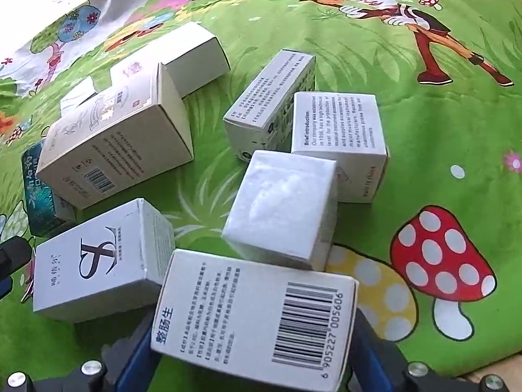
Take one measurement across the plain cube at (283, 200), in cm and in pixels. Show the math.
Actual size ≈ 4.2 cm
Opposite edges: (272, 264), (291, 154)
Size in pixels = sqrt((291 - 272)^2 + (264 - 154)^2) = 112 px
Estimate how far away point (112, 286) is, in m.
0.112
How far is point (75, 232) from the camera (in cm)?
12.9
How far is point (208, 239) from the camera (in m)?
0.152
